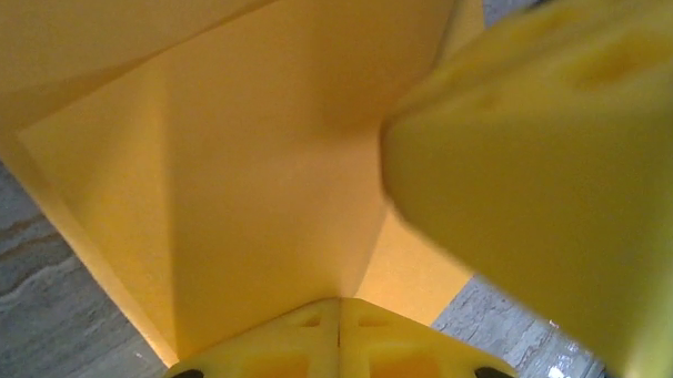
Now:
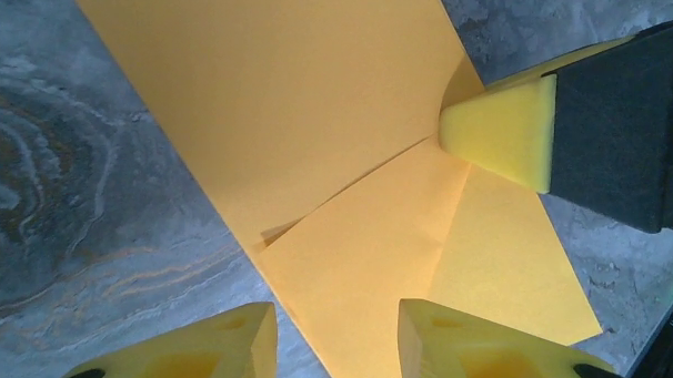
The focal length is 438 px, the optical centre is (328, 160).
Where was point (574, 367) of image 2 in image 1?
on the gripper
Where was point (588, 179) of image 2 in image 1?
moved
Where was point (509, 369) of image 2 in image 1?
on the gripper
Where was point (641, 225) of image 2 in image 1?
moved
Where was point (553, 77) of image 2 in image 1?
moved
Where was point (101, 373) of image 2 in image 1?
on the gripper
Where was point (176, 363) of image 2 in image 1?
on the gripper
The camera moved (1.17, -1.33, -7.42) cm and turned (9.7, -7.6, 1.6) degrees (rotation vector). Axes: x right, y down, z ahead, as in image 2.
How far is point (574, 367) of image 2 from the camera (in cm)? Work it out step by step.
Match in image 1: it moves with the camera, so can't triangulate
Depth by eye ≈ 6.2 cm
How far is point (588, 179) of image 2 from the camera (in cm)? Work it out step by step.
Match in image 1: it moved, so can't triangulate
Depth by eye ≈ 12.2 cm
